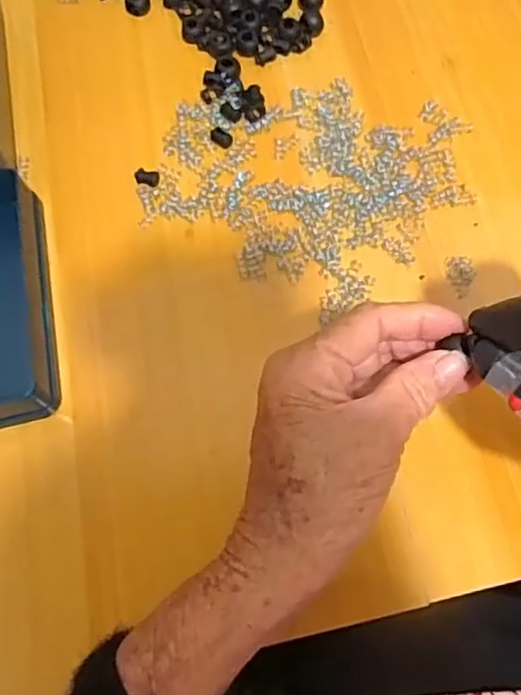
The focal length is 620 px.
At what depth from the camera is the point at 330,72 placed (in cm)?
42.7

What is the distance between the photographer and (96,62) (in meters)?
0.449

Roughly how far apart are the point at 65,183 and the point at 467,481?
1.008ft

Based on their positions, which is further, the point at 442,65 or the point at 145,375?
the point at 442,65

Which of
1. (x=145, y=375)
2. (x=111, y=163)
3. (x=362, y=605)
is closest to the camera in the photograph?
(x=362, y=605)

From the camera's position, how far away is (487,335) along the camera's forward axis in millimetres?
245

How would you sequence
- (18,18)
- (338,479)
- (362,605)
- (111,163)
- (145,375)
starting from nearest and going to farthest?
(338,479)
(362,605)
(145,375)
(111,163)
(18,18)

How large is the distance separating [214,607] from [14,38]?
42.9cm

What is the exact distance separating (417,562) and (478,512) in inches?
1.59

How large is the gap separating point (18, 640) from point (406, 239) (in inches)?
11.66

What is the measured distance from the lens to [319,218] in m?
0.385

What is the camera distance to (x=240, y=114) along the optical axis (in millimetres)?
418

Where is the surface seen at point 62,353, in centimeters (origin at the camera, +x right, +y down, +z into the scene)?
(-11.2, 0.3, 37.1)

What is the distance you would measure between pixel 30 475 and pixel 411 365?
0.210 meters

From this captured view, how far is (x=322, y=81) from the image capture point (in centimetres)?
42.5

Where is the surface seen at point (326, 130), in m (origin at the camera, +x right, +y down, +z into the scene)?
(0.044, -0.146, 0.409)

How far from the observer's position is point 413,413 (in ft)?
0.818

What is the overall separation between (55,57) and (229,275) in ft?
0.736

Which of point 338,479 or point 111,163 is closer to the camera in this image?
point 338,479

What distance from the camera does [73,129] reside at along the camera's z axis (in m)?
0.427

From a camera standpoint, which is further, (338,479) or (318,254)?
(318,254)

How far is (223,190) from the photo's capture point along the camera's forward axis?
398 mm

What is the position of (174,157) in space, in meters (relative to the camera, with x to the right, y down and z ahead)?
(-0.055, -0.125, 0.411)
